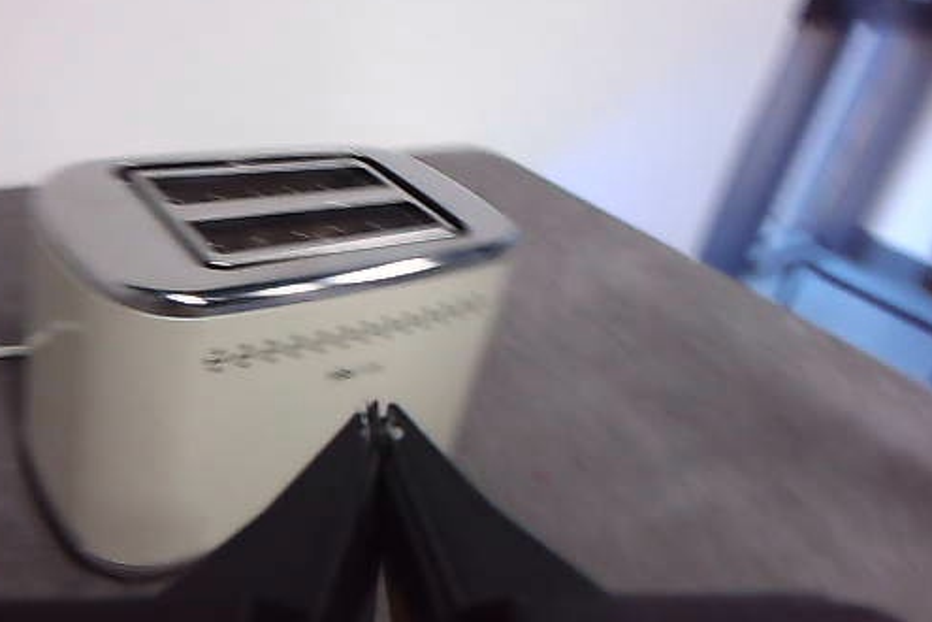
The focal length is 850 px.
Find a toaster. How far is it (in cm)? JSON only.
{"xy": [228, 302], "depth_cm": 36.6}
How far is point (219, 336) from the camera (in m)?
0.369
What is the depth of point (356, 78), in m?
1.009
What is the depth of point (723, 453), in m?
0.653
